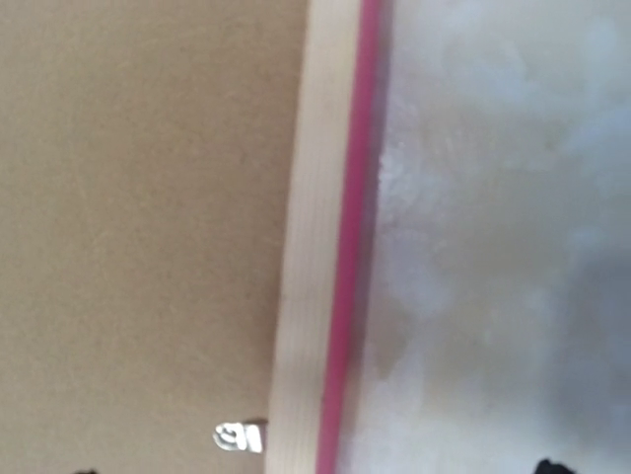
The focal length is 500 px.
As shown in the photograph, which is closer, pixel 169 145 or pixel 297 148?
pixel 297 148

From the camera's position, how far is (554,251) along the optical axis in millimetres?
120

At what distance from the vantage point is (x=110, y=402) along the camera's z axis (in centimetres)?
15.0

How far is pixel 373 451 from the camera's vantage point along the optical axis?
0.442ft

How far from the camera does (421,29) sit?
13.1 cm

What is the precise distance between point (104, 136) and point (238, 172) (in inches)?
1.97

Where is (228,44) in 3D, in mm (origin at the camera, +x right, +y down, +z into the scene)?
(-24, -55, 138)

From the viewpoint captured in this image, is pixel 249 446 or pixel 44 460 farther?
pixel 44 460

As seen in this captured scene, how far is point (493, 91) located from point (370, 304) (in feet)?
0.22

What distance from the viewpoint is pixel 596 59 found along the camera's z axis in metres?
0.12

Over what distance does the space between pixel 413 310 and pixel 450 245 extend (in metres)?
0.02

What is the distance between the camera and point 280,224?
0.13 m

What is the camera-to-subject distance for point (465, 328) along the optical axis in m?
0.13

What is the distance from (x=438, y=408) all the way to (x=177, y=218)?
0.295 feet

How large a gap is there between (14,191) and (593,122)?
0.610 ft

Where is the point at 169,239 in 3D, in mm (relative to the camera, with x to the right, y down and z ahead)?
(-41, 1, 144)

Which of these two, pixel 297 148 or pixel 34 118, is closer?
pixel 297 148

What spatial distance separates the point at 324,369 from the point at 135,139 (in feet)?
0.29

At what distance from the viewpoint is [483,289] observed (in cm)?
12.6

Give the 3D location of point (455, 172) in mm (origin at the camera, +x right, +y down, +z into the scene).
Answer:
(38, -17, 129)

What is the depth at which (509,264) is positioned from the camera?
12.4 centimetres
